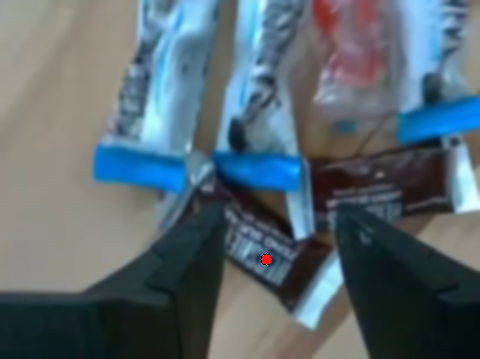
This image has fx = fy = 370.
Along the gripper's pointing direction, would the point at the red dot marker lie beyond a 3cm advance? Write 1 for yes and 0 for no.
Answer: 0
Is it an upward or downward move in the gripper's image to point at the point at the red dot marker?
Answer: Go down.
